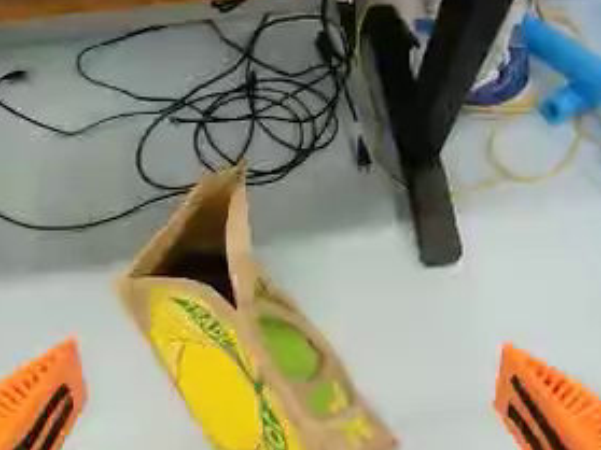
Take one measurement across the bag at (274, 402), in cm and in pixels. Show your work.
True size ~ 21.6 cm
Edge pixels: (209, 440), (342, 365)
Size in pixels = sqrt((342 - 209)**2 + (440 - 365)**2) = 153 px
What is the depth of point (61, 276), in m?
0.892
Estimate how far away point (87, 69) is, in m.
1.067
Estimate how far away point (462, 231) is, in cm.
92.7
